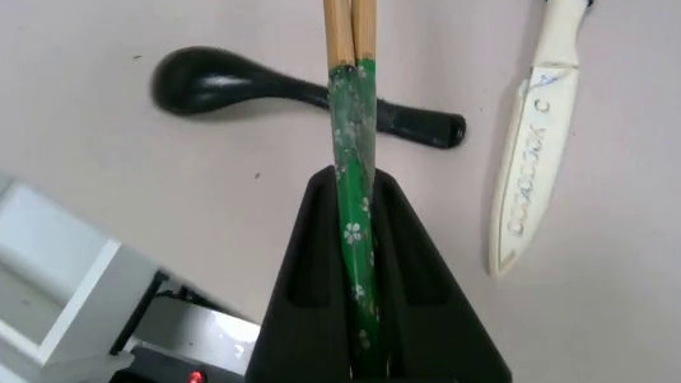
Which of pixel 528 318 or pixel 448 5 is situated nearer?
pixel 528 318

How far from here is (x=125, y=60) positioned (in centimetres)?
23.4

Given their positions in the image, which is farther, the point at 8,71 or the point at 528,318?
the point at 8,71

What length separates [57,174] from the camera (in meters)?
0.218

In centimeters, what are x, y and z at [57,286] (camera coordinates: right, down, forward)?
(-44.2, 14.9, 62.1)

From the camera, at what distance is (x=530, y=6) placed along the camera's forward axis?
0.239 m

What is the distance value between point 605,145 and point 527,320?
99mm

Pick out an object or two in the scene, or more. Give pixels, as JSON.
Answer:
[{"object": "chopsticks", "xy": [353, 116]}]

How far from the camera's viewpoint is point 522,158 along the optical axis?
0.675 ft

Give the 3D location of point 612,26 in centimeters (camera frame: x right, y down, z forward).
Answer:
(15.1, -9.2, 23.6)

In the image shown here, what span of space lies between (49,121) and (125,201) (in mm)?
70

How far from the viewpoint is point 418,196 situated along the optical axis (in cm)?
21.1

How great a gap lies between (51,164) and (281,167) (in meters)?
0.128

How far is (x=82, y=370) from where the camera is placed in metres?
0.525

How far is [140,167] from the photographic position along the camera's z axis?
21.7 centimetres

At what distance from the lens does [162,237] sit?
207 millimetres

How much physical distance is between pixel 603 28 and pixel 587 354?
0.174 metres
